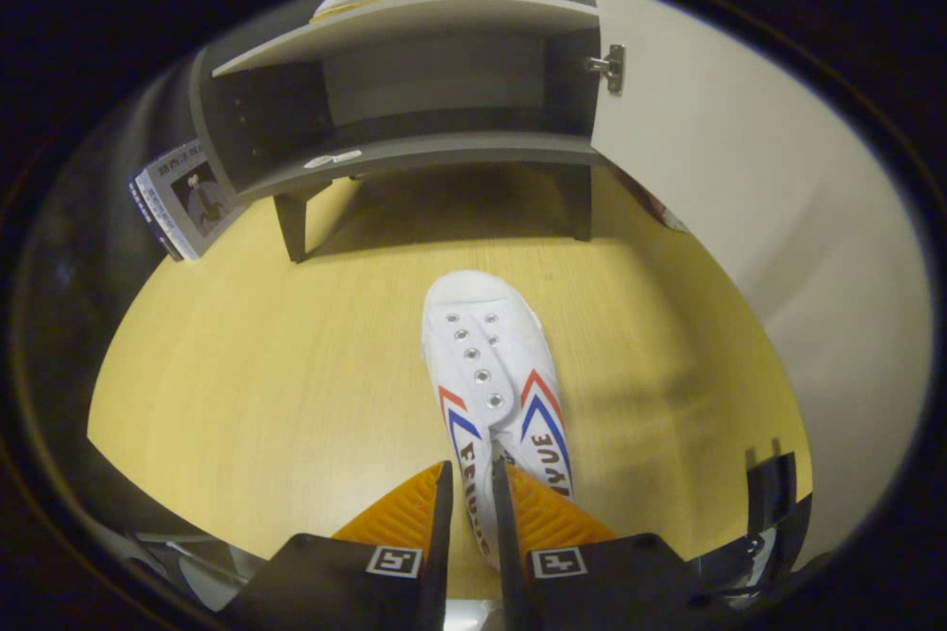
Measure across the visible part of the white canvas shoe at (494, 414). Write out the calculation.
Physical size: about 6.4 cm
Opposite edges: (447, 427), (557, 398)
Size in the image = sqrt((557 - 447)^2 + (427 - 398)^2) = 114 px
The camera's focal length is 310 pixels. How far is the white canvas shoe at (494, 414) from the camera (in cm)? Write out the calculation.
Depth = focal length * physical size / size in the image = 310 * 6.4 / 114 = 17.4 cm
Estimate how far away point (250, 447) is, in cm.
19.6
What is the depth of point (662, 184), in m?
0.131
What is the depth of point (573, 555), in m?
0.065
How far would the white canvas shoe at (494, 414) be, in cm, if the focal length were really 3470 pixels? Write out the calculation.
Depth = focal length * physical size / size in the image = 3470 * 6.4 / 114 = 194.8 cm
